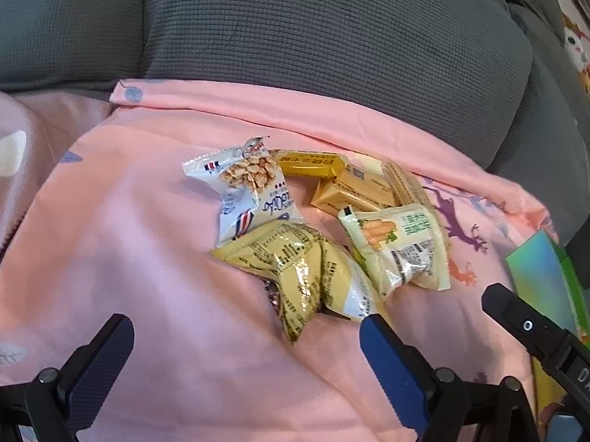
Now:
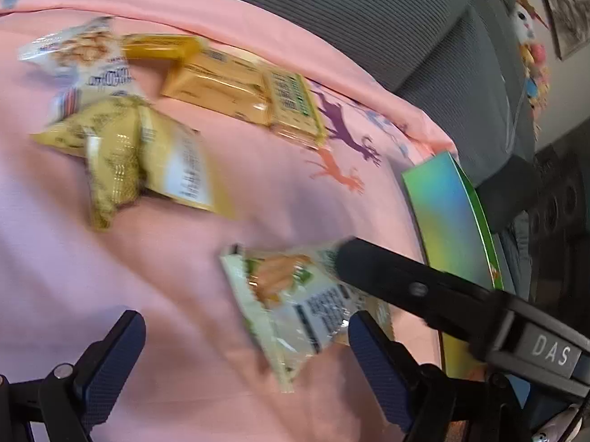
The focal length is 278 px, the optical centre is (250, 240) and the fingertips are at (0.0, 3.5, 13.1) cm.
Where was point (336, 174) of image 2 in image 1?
[455, 272]
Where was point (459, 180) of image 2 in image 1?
[552, 252]
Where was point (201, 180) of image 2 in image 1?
[370, 302]
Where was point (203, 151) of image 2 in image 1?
[367, 275]
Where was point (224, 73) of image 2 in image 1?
[365, 192]
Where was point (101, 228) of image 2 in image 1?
[291, 342]
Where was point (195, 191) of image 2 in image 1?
[368, 312]
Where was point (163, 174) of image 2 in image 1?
[345, 300]
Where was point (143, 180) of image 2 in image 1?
[322, 301]
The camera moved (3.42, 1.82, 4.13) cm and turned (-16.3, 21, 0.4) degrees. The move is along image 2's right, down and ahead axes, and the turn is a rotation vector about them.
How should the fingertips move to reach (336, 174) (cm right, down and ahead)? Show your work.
In image 1: (455, 272)
Lens distortion: too large to triangulate
Depth by eye ~ 23.5 cm
Right of the camera ~ 7.7 cm
Down from the camera ~ -5.9 cm
From the fingertips = (right, down, depth) - fingertips = (7.7, -5.9, 23.5) - (0.0, 3.5, 13.1) = (7.7, -9.4, 10.4) cm
Is that point where the fingertips would close? no
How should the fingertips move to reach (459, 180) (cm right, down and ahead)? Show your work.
In image 1: (552, 252)
Lens distortion: too large to triangulate
Depth by eye ~ 23.0 cm
Right of the camera ~ 22.4 cm
Down from the camera ~ -6.4 cm
From the fingertips = (right, down, depth) - fingertips = (22.4, -6.4, 23.0) - (0.0, 3.5, 13.1) = (22.4, -9.9, 9.9) cm
Is that point where the fingertips would close? no
